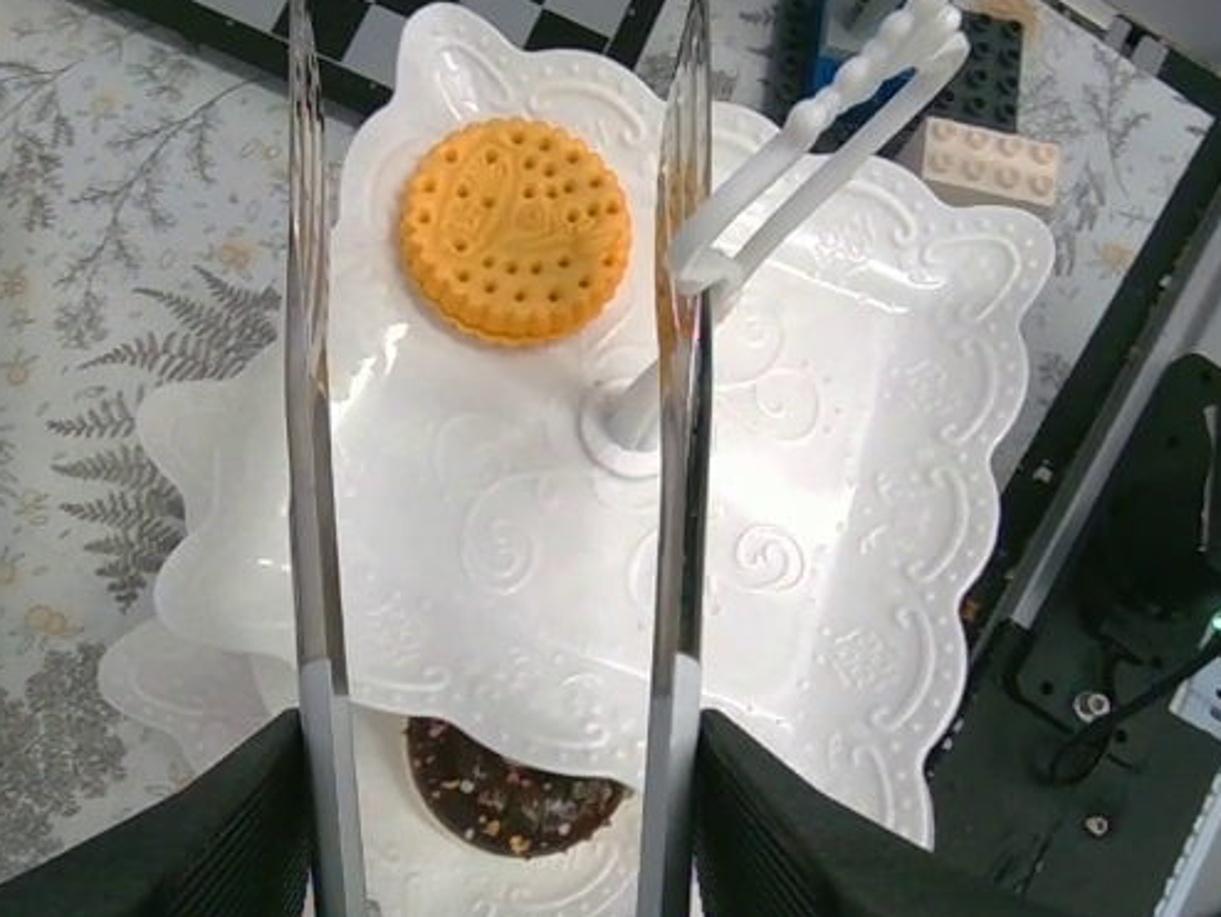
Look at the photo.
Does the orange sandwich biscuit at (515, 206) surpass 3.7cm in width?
yes
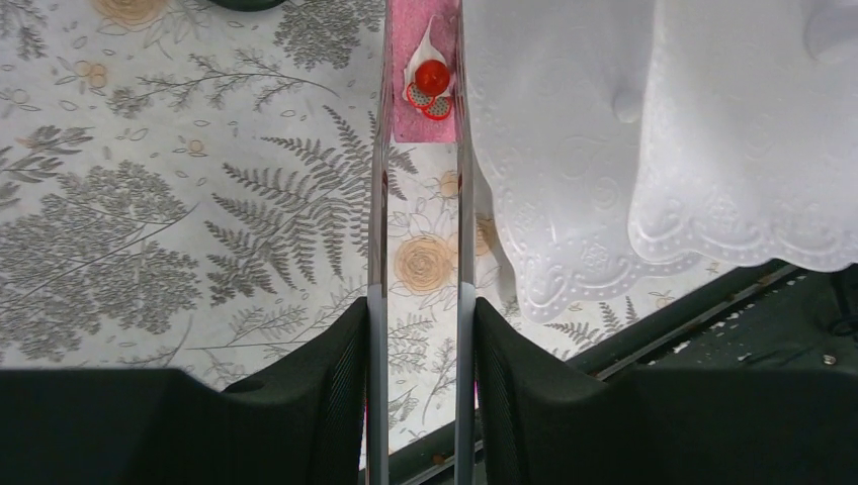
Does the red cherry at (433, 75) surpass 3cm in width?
no
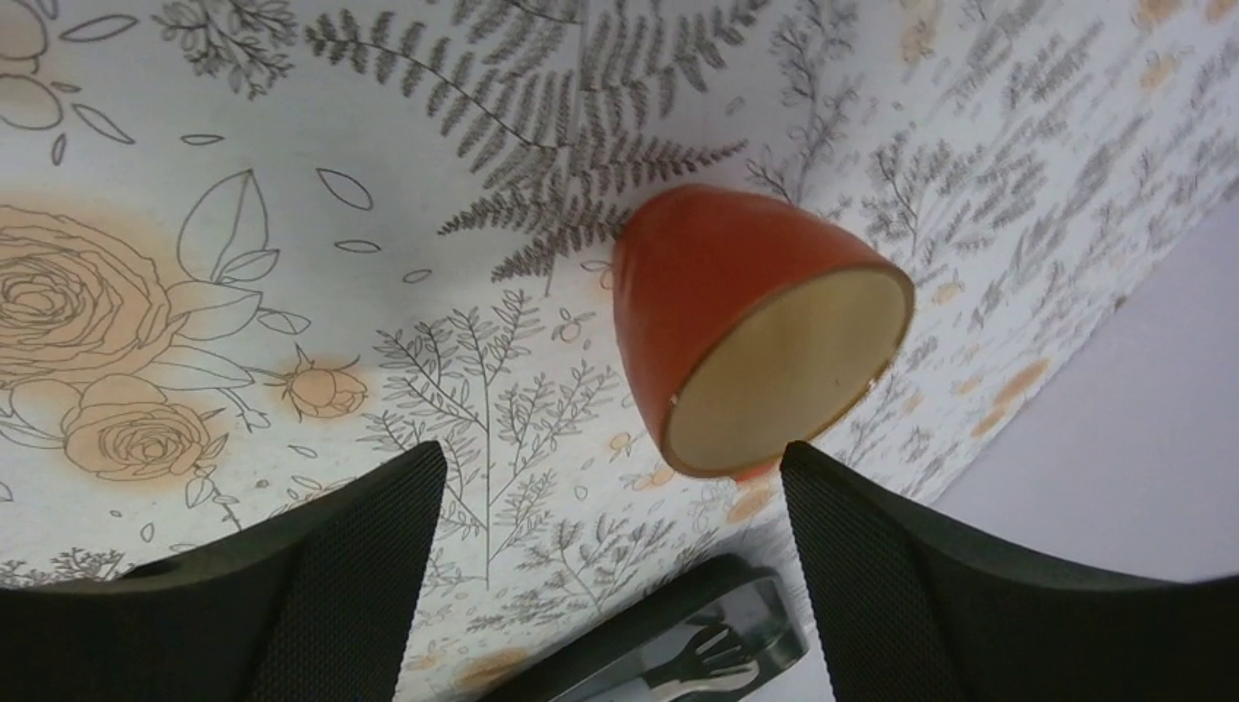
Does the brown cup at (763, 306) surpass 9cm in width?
no
